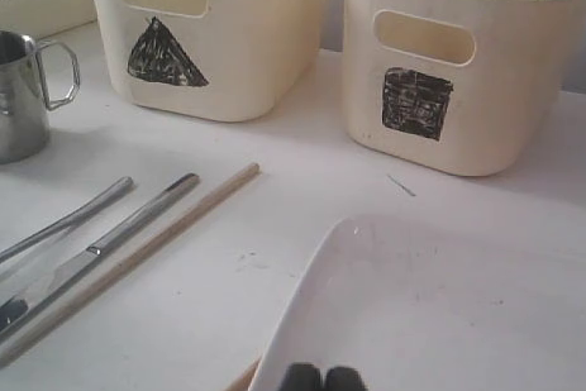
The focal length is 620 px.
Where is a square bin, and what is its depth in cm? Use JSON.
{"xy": [451, 66], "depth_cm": 46.4}
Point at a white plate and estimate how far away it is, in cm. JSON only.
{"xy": [514, 344], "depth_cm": 36.4}
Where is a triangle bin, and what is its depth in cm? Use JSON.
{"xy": [211, 28], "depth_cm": 52.2}
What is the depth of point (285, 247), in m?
0.434
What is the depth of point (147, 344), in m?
0.355
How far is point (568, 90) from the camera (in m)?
0.739
